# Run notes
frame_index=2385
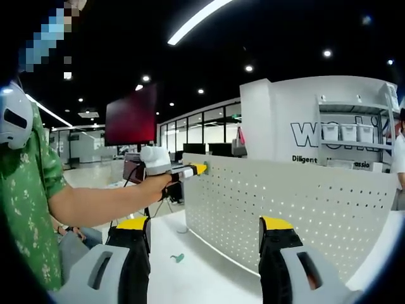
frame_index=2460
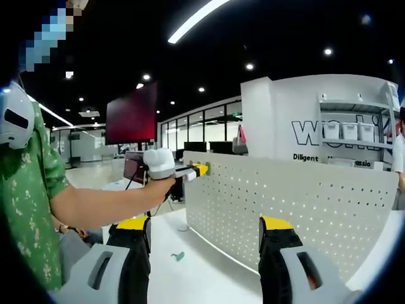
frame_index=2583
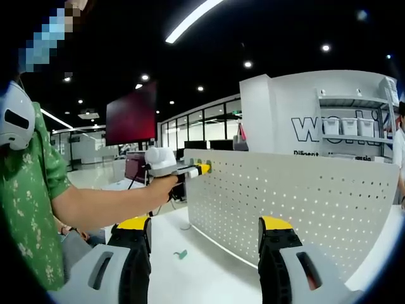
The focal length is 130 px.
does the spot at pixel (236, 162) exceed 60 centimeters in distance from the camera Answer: nope
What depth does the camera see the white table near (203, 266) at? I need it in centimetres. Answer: 34 centimeters
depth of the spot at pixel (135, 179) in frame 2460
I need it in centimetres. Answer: 85 centimeters
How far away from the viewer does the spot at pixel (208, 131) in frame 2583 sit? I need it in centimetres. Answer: 479 centimeters
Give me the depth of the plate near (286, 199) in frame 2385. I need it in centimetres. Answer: 24 centimeters
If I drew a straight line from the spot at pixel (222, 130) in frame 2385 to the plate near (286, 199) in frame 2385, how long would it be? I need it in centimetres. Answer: 413 centimeters
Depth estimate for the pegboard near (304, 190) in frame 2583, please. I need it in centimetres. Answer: 21 centimeters
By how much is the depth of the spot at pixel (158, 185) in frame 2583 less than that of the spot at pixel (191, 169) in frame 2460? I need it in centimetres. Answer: 9 centimeters
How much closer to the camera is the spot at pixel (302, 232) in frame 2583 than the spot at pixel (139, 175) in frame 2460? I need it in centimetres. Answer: 63 centimeters
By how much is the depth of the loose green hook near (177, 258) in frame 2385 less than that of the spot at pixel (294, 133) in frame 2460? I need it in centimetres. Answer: 178 centimeters
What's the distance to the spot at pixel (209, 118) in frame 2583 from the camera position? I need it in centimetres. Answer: 465 centimeters
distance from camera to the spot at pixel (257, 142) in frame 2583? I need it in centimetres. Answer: 254 centimeters
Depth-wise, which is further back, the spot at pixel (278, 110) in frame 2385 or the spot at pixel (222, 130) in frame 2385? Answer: the spot at pixel (222, 130) in frame 2385
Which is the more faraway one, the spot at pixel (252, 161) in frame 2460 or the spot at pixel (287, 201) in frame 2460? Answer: the spot at pixel (252, 161) in frame 2460
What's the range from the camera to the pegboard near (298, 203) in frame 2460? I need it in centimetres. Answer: 22 centimeters
